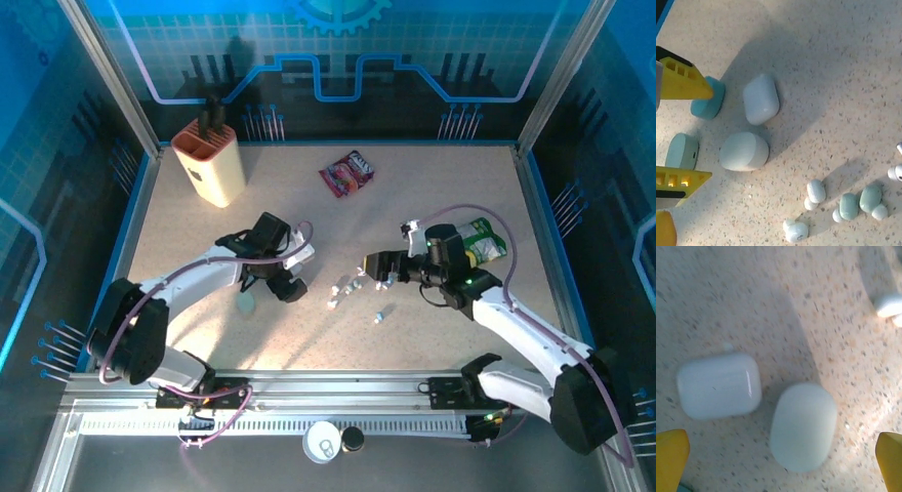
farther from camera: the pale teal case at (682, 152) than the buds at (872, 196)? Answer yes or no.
Yes
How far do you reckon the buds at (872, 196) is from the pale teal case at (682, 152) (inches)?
Approximately 10.4 in
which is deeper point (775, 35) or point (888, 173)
Point (775, 35)
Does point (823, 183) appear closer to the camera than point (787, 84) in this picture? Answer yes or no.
Yes
